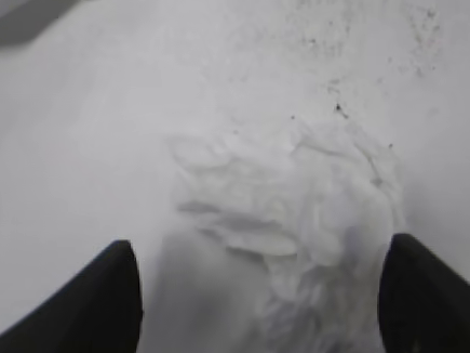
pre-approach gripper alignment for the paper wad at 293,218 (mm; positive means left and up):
(-8, +6)
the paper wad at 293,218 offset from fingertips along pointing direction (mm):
19
